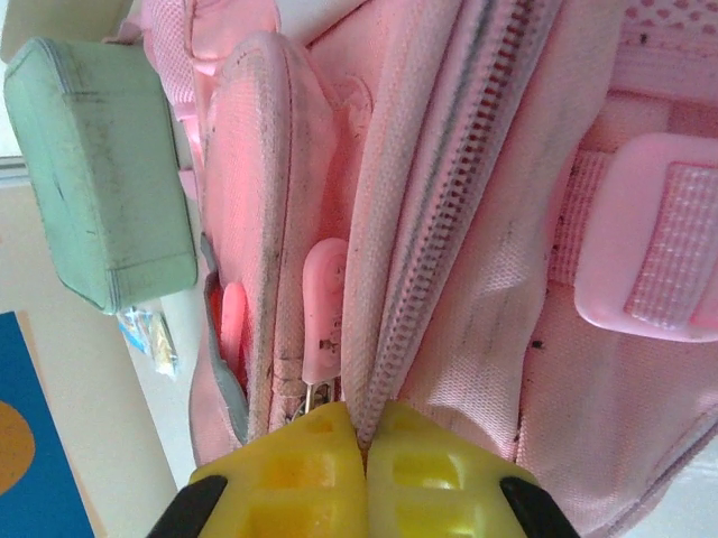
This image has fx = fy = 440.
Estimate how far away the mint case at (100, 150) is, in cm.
38.9
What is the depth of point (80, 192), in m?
0.398
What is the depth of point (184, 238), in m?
0.448
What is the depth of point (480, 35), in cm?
6.8
